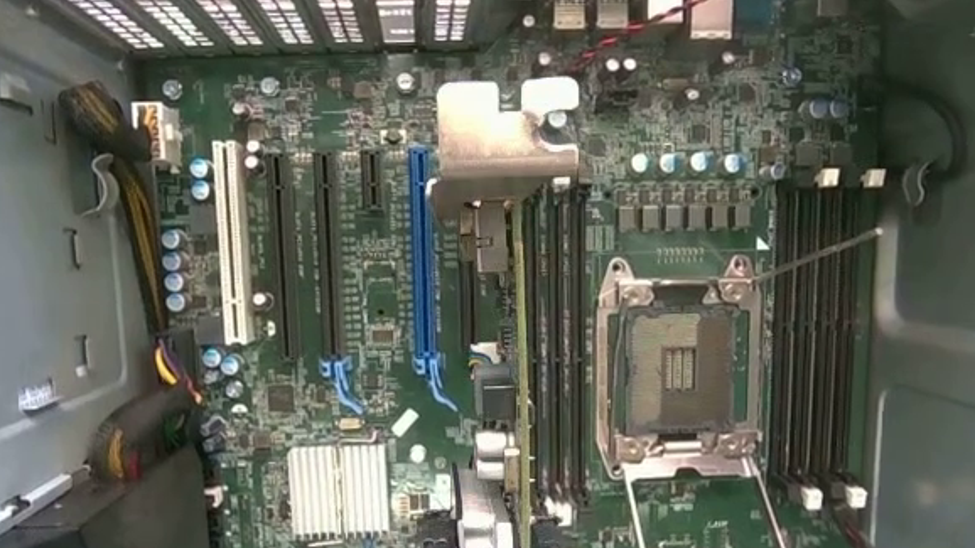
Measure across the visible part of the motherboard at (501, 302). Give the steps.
Real size ≈ 31.5 cm
Edge pixels: (171, 296), (866, 309)
Apparent size = sqrt((866 - 171)^2 + (309 - 296)^2) = 695 px
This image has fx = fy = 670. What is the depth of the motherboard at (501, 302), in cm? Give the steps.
Depth = focal length * real size / apparent size = 670 * 31.5 / 695 = 30.4 cm
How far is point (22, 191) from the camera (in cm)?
20.6
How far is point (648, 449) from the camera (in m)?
0.305
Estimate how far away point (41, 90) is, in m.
0.218
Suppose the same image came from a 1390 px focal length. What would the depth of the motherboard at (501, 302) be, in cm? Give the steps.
Depth = focal length * real size / apparent size = 1390 * 31.5 / 695 = 63.0 cm
